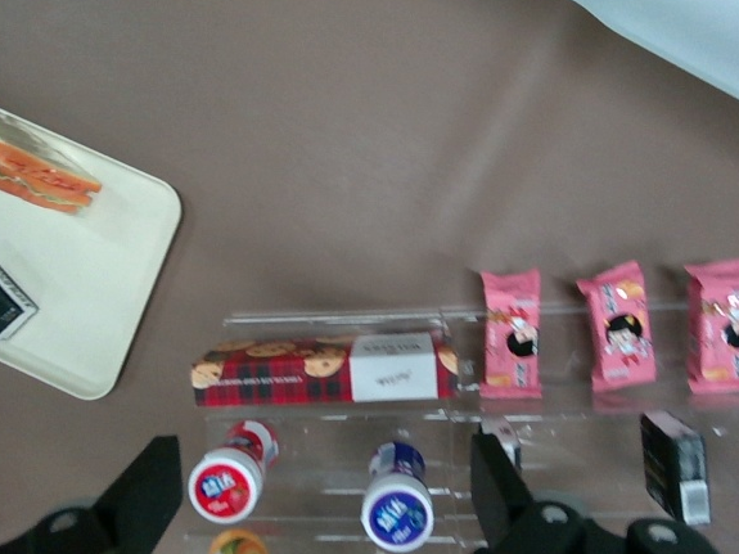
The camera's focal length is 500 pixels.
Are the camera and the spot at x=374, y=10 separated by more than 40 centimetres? Yes
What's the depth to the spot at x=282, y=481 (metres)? 0.547 metres
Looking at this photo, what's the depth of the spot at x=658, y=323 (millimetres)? 525 millimetres
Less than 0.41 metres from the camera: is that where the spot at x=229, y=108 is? No
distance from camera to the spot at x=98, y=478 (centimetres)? 57.2 centimetres
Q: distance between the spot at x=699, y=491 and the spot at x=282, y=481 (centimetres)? 39.3 centimetres
